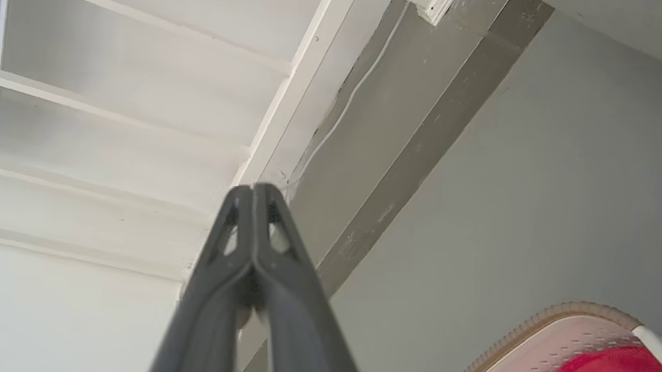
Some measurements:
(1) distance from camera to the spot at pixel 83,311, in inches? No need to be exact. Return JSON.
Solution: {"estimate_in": 37}
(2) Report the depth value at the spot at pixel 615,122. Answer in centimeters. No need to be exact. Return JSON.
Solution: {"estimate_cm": 54}
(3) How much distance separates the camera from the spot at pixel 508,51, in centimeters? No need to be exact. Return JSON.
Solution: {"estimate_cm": 66}
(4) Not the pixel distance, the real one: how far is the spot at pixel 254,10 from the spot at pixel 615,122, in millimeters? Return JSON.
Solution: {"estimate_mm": 668}
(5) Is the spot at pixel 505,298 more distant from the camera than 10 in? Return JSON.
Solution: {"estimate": true}
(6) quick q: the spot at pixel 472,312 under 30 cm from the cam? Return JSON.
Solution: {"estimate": false}
